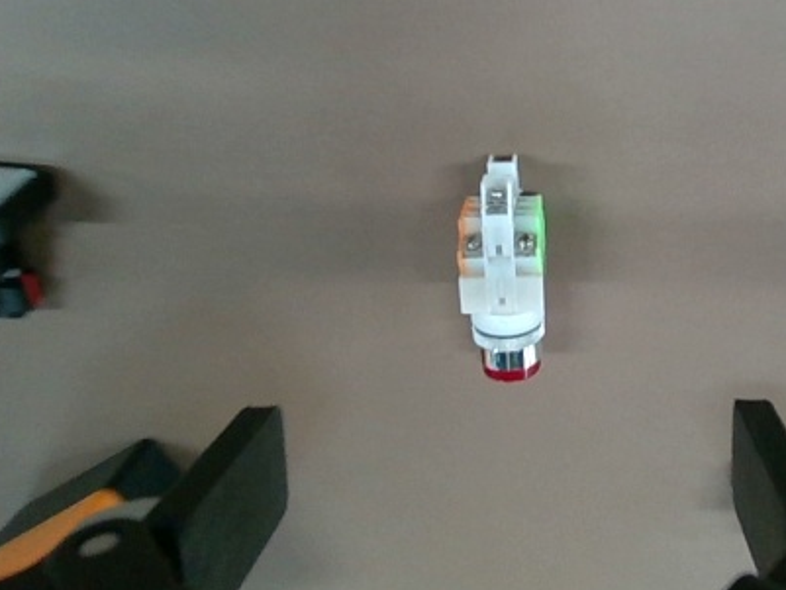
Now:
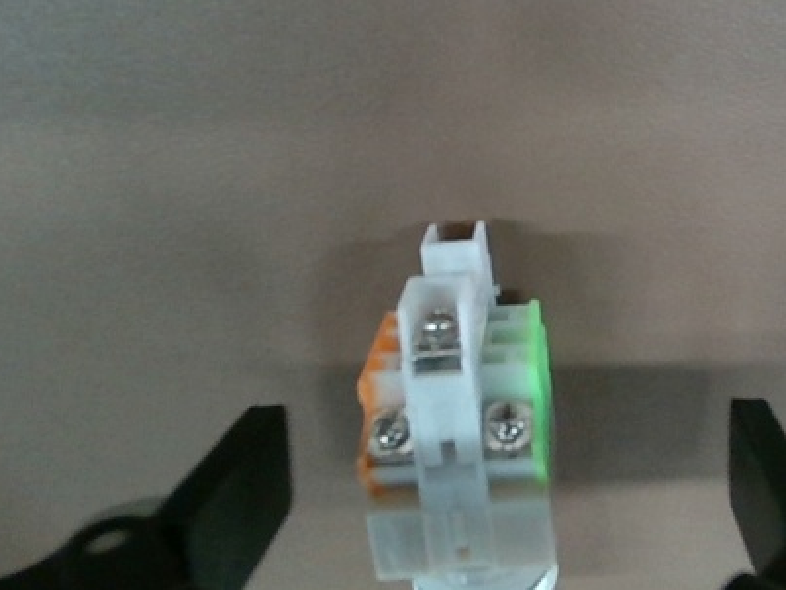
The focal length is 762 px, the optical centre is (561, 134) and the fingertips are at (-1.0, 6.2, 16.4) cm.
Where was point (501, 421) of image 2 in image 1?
[523, 240]
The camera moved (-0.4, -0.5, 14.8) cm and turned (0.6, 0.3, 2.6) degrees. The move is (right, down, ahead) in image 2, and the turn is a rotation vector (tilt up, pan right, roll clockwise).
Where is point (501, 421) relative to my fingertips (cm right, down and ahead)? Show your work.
In image 1: (523, 240)
Lens distortion: small
With the camera's turn undone = (523, 240) rotated by (-0.6, -0.3, -2.6) degrees = (524, 250)
Disparity in y = 250 - 421 = -171 px
Pixels from centre = 250 - 134 = 116 px
Depth = (focal length * move down - pixels from centre * move ahead) / disparity = (762 * (-0.5) - 116 * 14.8) / (-171) = (-381 - 1716.8) / (-171) = -2097.8 / (-171) = 12.3 cm
Right of the camera = (x - centre x) * depth / focal length = (501 - 561) * 12.3 / 762 = -1.0 cm
Down from the camera = (y - centre y) * depth / focal length = (421 - 134) * 12.3 / 762 = 4.6 cm
Offset = (right, down, depth) - fingertips = (-1.0, 4.6, 12.3) - (-1.0, 6.2, 16.4) = (0.0, -1.6, -4.1) cm
Would closing now pinch that exact spot? no
